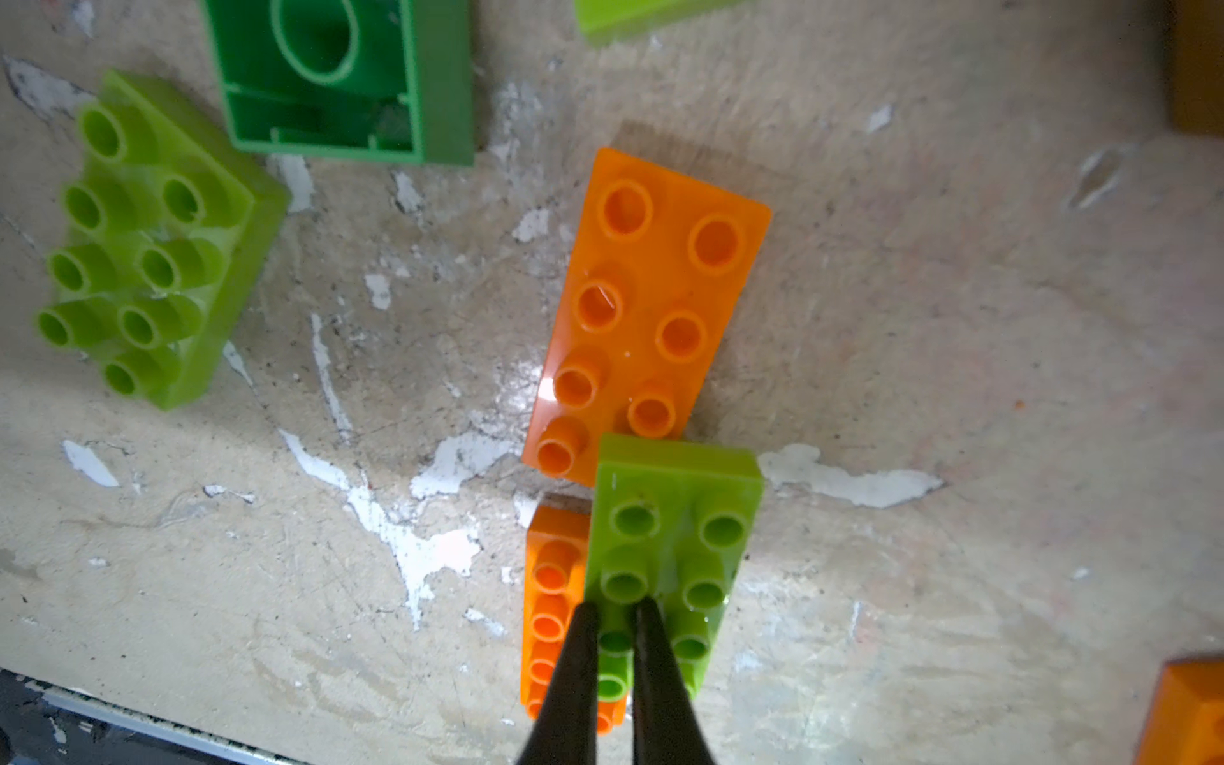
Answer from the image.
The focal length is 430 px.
Question: In the real world, how wide is the orange brick near (669, 234)? Round it. Don't use digits.
Answer: three centimetres

Question: Can you estimate how long the orange brick near (669, 234) is? Round it. Don't use digits.
Answer: six centimetres

Question: how far is it the orange brick near (669, 234) to the lime green brick near (677, 495)
Round it. Don't use digits.
Answer: four centimetres

